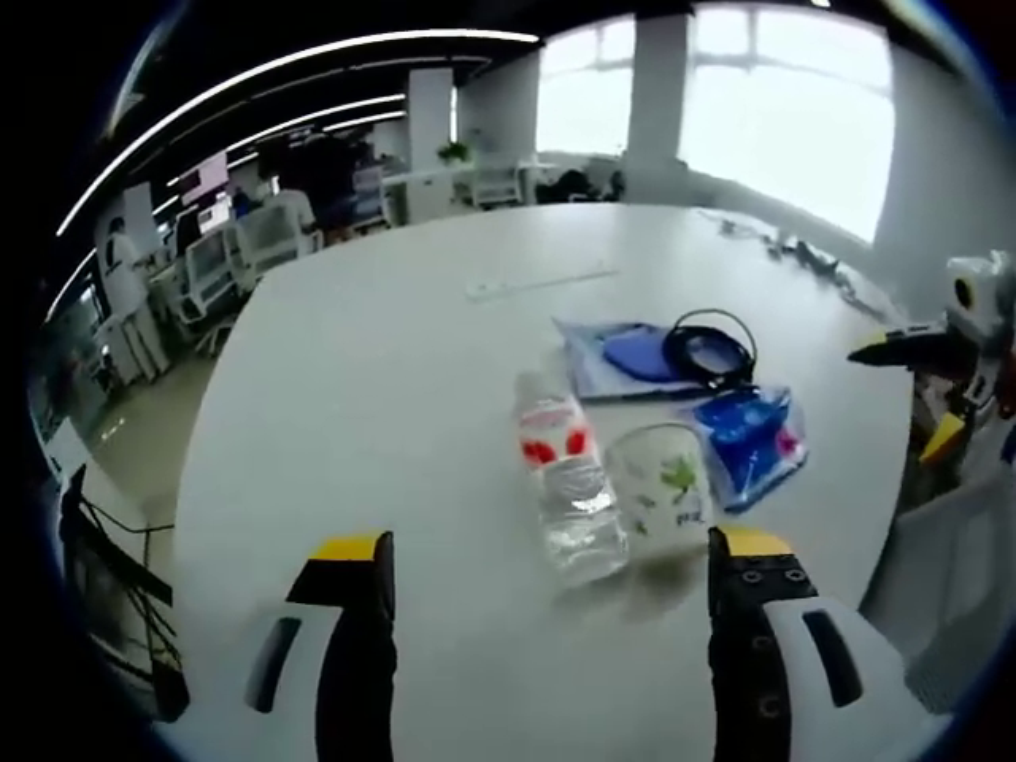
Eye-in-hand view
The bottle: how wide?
4.1 cm.
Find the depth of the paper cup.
19.2 cm.
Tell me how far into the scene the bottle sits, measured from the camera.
18.8 cm.
